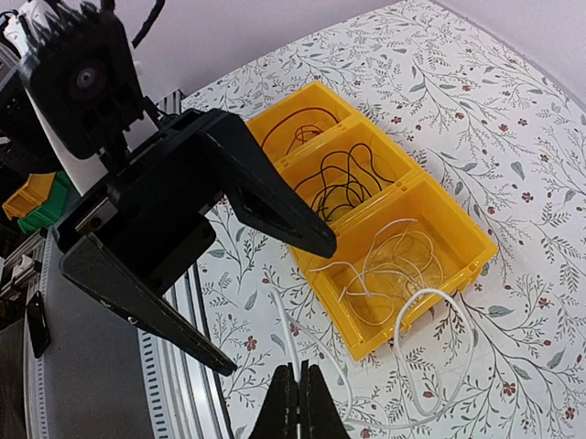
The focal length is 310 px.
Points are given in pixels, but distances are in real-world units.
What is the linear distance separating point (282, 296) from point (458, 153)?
12.56 inches

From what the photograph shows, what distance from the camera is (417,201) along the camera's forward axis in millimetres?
340

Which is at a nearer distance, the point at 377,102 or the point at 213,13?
the point at 377,102

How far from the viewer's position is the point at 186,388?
0.37 m

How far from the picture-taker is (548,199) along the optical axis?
32.3cm

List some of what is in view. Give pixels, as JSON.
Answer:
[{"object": "thin white cable", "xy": [284, 325]}]

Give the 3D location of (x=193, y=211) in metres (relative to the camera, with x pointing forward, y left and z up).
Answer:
(0.165, 0.055, 0.003)

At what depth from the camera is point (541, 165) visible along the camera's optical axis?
0.35 m

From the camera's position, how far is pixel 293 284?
0.40 m

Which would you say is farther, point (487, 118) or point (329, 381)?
point (487, 118)

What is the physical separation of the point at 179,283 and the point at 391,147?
364 mm

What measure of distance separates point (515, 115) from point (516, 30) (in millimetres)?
241

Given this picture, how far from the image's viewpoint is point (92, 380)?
0.42 meters

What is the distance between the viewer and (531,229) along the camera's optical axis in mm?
317

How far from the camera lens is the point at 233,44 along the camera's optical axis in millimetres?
715

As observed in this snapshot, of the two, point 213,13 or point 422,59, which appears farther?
point 213,13

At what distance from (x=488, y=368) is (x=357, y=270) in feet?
0.65

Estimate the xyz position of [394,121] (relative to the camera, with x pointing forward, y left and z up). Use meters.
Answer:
(0.469, -0.161, 0.155)
